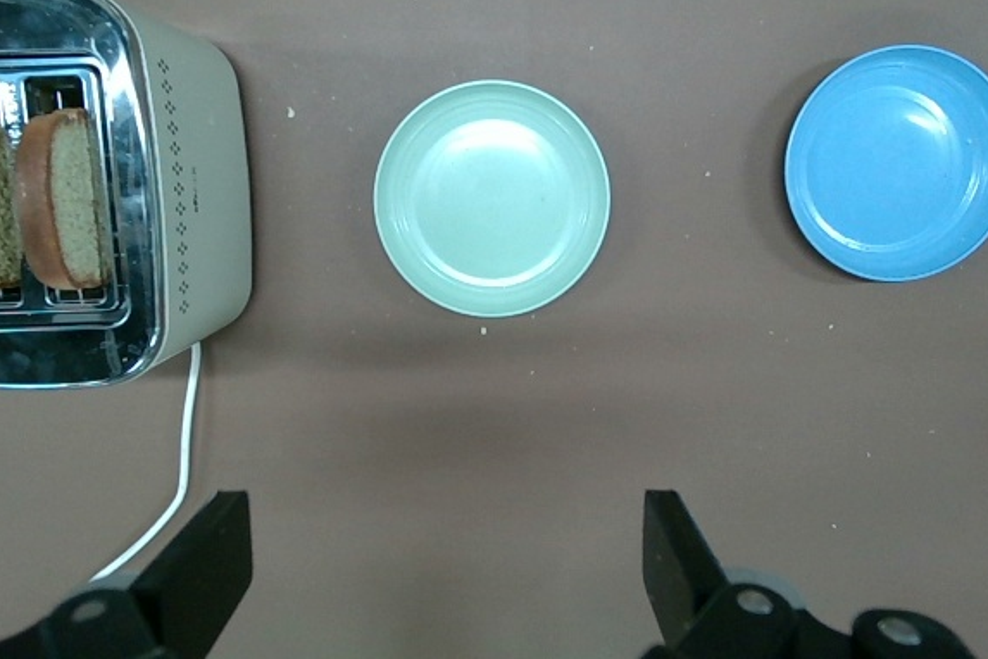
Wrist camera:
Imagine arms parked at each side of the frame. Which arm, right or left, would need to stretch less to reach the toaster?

left

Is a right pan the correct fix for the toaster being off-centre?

no

